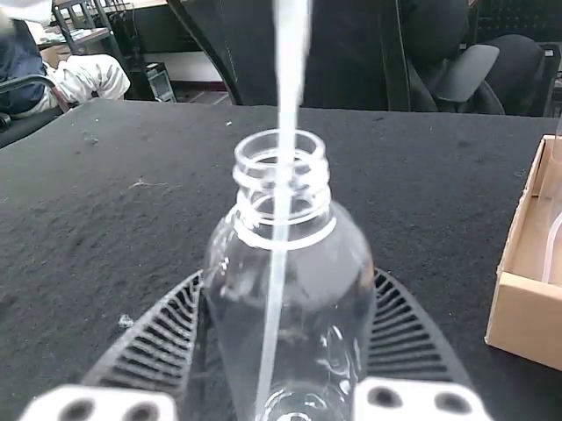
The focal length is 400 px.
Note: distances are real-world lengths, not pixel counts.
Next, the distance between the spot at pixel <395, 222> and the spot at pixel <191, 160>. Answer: 225 mm.
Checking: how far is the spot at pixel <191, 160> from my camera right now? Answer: 420 mm.
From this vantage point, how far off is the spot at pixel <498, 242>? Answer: 264 mm.
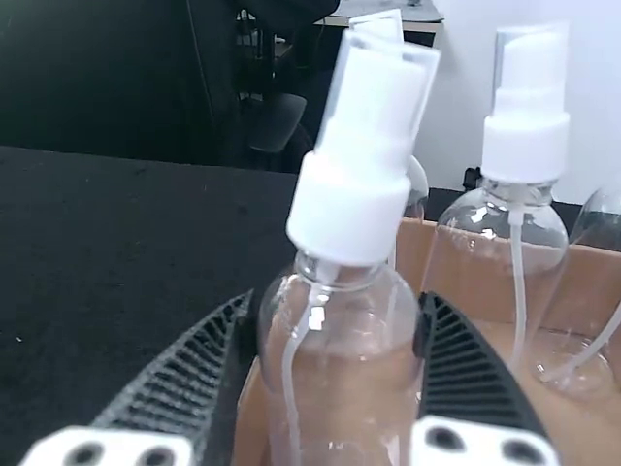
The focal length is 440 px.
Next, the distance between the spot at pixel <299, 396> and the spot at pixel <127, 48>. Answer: 553 mm.
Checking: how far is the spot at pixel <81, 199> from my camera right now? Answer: 287 mm.
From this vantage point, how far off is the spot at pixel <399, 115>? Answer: 88 mm.
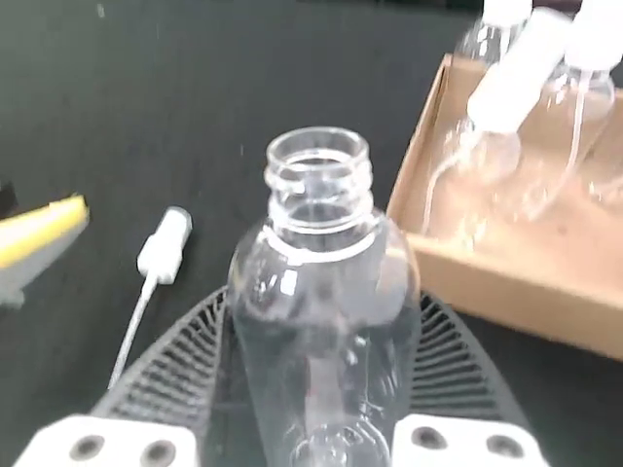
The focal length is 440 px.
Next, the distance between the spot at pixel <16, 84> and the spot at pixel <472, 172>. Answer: 389 mm.
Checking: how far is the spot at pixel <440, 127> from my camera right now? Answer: 308 mm.
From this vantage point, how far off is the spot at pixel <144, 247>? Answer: 279 mm.
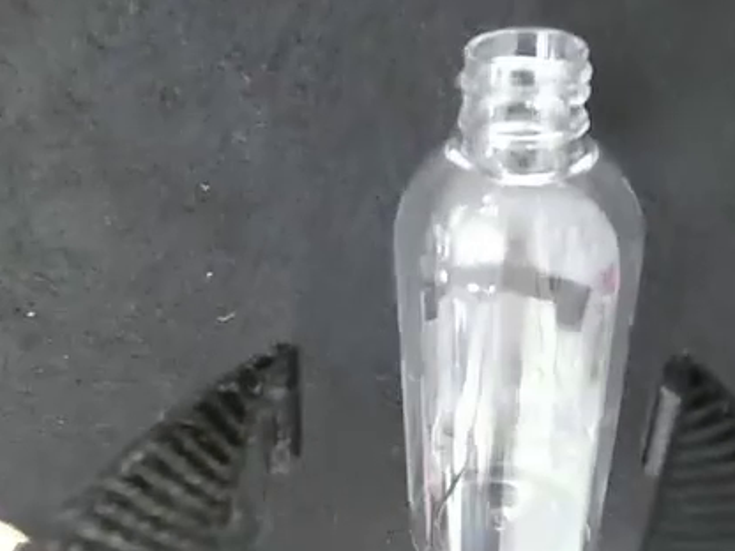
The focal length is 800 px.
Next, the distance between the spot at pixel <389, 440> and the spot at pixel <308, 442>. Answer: 22 mm.
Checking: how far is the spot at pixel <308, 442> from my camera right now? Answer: 208 mm.
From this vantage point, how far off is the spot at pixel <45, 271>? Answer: 188 mm.
